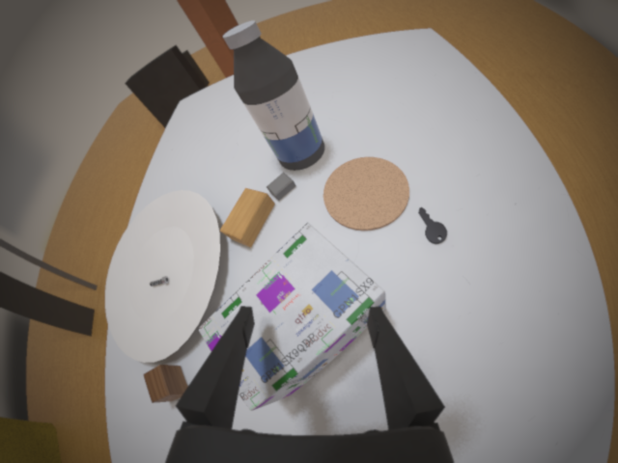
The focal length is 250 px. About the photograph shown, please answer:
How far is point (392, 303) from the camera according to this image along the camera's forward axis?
193 mm

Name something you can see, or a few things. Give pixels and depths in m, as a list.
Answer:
- coaster (366, 193): 0.241 m
- box (296, 315): 0.145 m
- block (248, 216): 0.248 m
- key (433, 228): 0.206 m
- bottle (274, 98): 0.199 m
- bolt (159, 281): 0.266 m

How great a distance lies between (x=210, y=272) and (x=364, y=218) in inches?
6.39

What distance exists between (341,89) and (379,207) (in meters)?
0.221

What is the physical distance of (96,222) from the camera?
1.893m

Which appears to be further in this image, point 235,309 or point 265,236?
point 265,236

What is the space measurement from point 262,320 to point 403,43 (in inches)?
20.11

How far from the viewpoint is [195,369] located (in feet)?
0.706

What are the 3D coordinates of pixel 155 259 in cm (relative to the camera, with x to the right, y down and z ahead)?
(-20.5, 3.8, 29.3)

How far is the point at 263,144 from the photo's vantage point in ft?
1.077

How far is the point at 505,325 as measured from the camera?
0.152 metres

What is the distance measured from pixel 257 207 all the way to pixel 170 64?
1.827 metres

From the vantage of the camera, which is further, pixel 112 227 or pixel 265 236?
pixel 112 227

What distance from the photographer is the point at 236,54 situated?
17.1cm

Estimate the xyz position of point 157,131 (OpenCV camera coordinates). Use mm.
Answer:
(-1600, -1058, 2191)

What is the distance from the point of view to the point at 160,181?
1.239 ft

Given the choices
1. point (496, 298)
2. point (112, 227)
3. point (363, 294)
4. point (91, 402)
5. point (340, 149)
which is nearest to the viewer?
point (363, 294)

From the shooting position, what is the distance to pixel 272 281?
160mm
